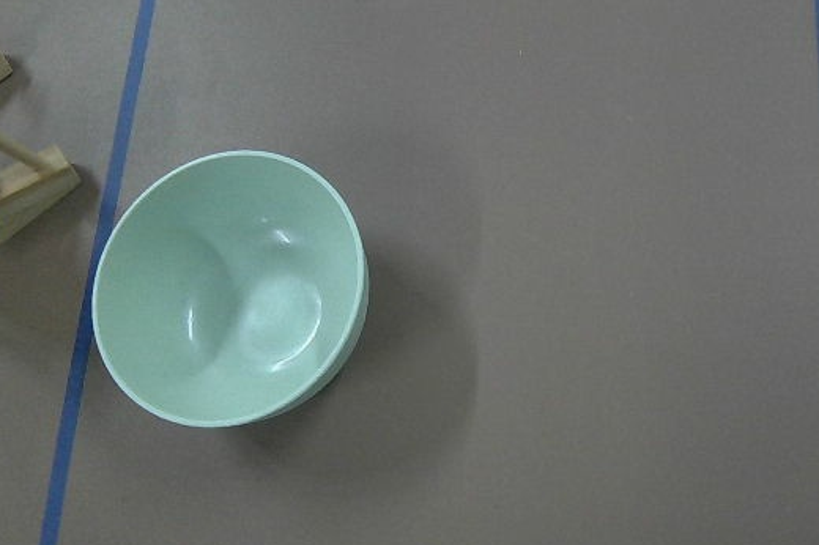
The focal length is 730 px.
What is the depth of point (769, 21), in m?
0.392
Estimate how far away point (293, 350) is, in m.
0.384
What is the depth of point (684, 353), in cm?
35.7
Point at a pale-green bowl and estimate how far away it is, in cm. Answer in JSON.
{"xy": [230, 292], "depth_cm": 39.3}
